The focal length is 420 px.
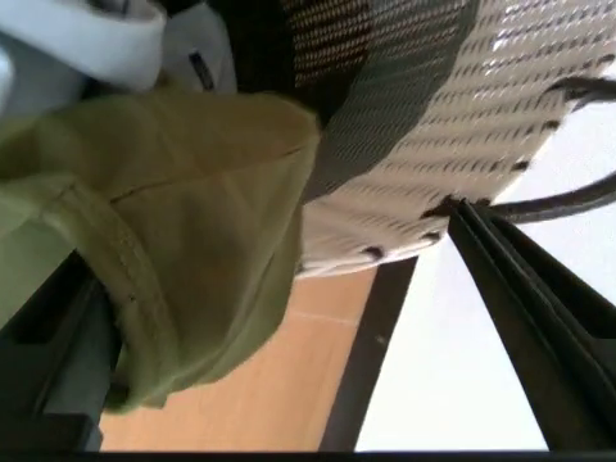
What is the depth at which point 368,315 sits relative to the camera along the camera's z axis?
0.86 m

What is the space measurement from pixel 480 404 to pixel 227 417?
428mm

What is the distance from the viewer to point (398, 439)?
79.4 centimetres

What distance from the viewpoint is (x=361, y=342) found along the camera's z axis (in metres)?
0.86

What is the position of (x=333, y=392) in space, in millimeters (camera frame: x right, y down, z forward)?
(49, 329, 859)

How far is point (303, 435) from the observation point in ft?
2.75

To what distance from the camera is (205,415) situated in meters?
0.72

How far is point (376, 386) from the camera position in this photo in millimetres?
835

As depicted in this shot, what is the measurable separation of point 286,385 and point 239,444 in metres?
0.14

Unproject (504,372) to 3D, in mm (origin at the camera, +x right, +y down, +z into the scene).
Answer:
(301, 218, 667)

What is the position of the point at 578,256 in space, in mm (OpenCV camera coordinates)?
(367, 34, 601)

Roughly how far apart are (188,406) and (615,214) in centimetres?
69.8

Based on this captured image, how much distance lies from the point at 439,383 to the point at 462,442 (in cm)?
9.6

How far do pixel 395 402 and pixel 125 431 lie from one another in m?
0.49

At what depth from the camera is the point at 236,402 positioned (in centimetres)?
75.0

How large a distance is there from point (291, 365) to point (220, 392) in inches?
5.79

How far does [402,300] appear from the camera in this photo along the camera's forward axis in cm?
83.5

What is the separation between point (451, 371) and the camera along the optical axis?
0.74 m
